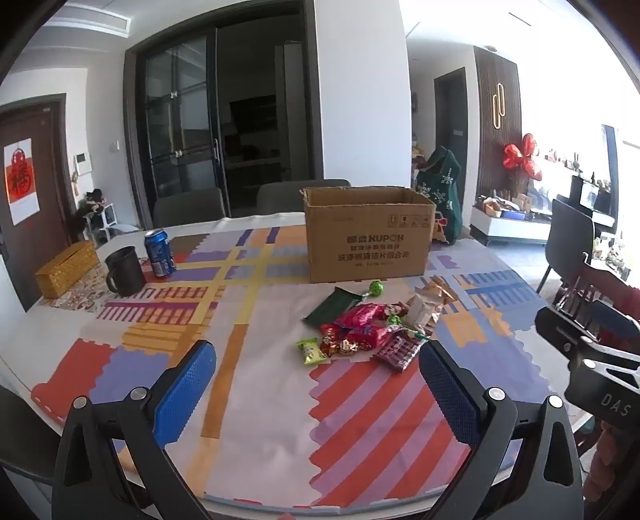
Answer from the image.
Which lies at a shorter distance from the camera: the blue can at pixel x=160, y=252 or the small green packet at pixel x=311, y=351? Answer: The small green packet.
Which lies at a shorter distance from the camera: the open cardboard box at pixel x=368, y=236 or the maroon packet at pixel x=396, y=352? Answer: The maroon packet.
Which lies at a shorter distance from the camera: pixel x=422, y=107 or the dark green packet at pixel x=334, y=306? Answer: The dark green packet at pixel x=334, y=306.
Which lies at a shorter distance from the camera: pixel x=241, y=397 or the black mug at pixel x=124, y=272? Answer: Pixel x=241, y=397.
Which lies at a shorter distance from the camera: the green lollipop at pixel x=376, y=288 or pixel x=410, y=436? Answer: Pixel x=410, y=436.
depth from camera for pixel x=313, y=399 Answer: 25 centimetres.
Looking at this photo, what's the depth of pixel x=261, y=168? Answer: 328 centimetres.
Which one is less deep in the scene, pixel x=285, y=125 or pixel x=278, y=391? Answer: Pixel x=278, y=391.
